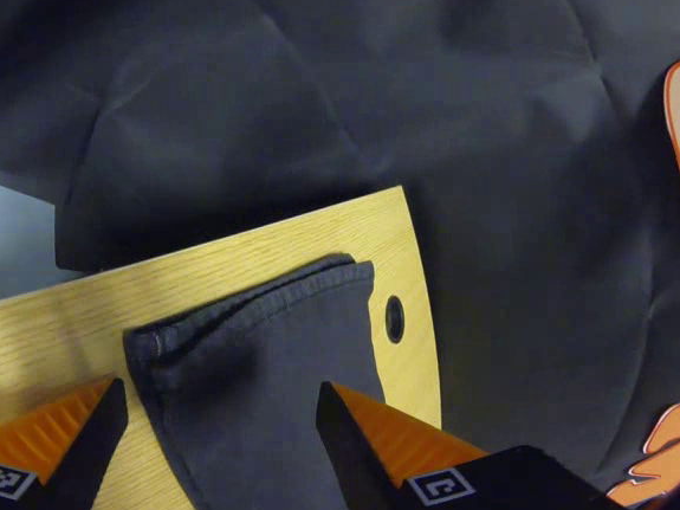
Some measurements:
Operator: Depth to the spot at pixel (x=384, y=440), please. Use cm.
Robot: The spot at pixel (x=384, y=440) lies at roughly 10.8 centimeters from the camera.
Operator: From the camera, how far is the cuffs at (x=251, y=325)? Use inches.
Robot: The depth of the cuffs at (x=251, y=325) is 8.0 inches.
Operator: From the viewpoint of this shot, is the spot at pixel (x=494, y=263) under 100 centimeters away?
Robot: yes
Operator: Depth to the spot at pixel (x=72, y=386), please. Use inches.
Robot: In camera coordinates, the spot at pixel (x=72, y=386) has a depth of 5.2 inches.
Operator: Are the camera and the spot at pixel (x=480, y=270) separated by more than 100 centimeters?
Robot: no
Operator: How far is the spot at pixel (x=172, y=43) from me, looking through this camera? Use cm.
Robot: From where the picture was taken, the spot at pixel (x=172, y=43) is about 40.9 centimeters away.
